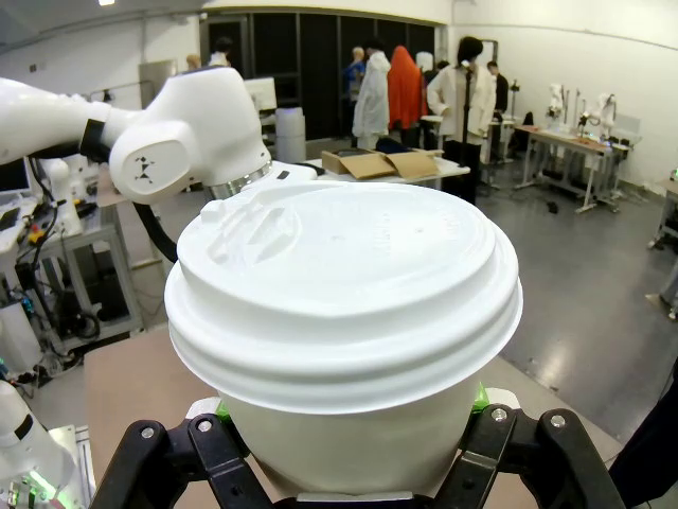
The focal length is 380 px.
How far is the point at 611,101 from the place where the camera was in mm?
3573

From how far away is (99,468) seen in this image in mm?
492

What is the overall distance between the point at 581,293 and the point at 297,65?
5844mm

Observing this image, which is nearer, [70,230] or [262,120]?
[70,230]

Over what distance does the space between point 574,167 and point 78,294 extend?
553.5 cm

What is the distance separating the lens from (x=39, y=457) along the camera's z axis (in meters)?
0.512

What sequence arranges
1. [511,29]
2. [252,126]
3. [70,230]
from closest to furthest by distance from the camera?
1. [252,126]
2. [70,230]
3. [511,29]

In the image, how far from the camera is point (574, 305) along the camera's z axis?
2345mm

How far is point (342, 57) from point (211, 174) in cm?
717.3

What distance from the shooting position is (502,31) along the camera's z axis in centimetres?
584.8

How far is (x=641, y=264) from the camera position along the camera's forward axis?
2.807 meters

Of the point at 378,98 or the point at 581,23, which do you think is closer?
the point at 378,98

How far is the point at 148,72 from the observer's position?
502.1 cm

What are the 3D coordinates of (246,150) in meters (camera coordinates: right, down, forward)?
(-0.100, -0.123, 0.398)

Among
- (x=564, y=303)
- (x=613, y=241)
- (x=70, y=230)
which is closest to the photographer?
(x=70, y=230)

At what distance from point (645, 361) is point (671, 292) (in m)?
0.925

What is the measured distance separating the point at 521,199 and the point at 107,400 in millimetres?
4556

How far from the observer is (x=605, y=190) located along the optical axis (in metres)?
4.228

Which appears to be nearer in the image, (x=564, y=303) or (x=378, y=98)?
(x=564, y=303)

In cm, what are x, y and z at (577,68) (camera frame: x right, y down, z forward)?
(392.8, -320.9, 490.3)

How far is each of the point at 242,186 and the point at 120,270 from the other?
178.4 centimetres

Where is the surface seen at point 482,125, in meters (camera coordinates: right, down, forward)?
(1.109, -1.065, 2.715)

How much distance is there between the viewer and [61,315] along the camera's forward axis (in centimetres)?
185.4
